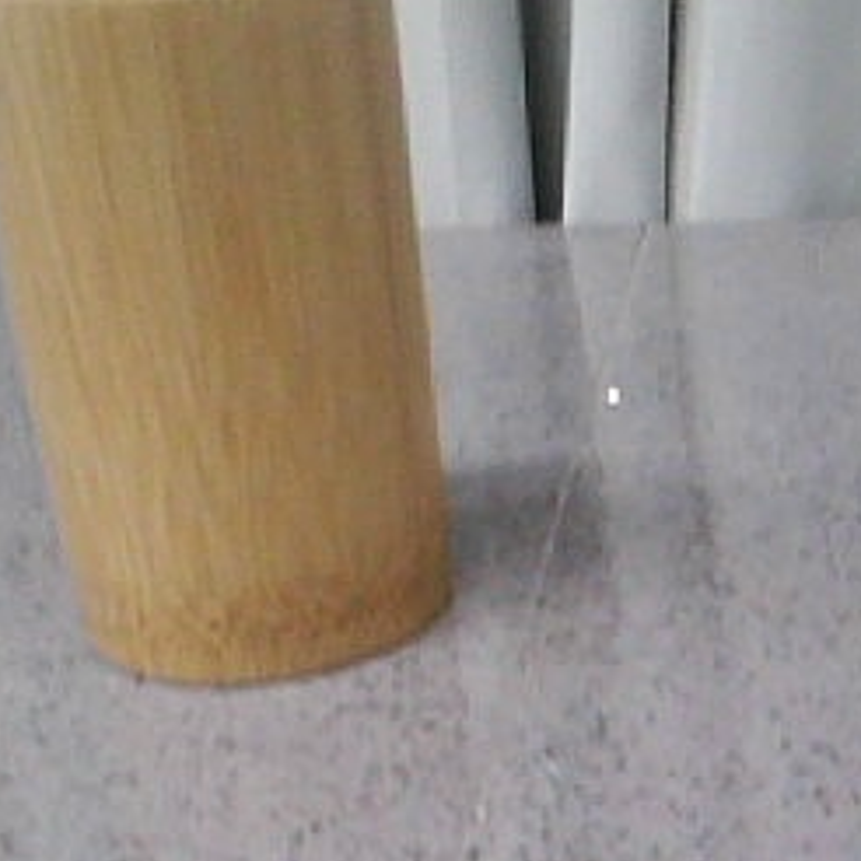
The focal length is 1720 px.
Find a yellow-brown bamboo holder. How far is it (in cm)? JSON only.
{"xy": [187, 120], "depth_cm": 29.2}
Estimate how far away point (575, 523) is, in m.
0.409
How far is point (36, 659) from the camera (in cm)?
35.7
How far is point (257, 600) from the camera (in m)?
0.333
